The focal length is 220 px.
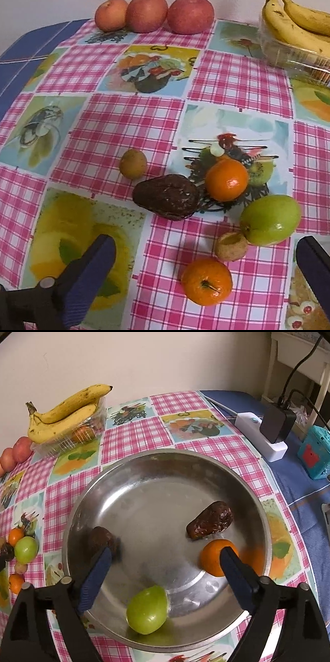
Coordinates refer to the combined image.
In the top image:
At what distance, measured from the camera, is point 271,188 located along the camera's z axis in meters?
0.182

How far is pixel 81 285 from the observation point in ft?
0.238

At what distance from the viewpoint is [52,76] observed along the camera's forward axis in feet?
0.991

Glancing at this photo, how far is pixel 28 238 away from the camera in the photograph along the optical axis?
18.4 cm

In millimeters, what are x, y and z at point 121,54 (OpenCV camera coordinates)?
(-72, -167, 300)

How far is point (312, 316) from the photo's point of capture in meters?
0.120

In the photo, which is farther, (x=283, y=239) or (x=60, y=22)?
(x=60, y=22)

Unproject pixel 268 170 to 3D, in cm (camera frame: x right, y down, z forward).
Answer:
(9.7, 0.5, 19.0)

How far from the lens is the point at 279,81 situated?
0.801ft

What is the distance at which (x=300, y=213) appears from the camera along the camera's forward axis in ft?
0.462

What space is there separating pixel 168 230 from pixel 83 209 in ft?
0.271

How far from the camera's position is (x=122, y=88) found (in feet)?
0.853

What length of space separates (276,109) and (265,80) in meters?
0.054

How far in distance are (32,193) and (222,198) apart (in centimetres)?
19.7

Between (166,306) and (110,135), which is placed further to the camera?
(110,135)

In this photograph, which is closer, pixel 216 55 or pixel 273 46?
pixel 273 46

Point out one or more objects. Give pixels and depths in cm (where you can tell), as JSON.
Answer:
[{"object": "green fruit", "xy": [271, 219], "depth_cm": 13.7}, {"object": "desk", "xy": [114, 128], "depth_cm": 23.3}, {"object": "small round fruit", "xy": [133, 164], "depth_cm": 18.7}, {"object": "small tan fruit", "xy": [230, 245], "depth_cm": 14.5}, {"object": "clear box", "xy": [324, 68]}]

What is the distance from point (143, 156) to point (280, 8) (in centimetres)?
25.2
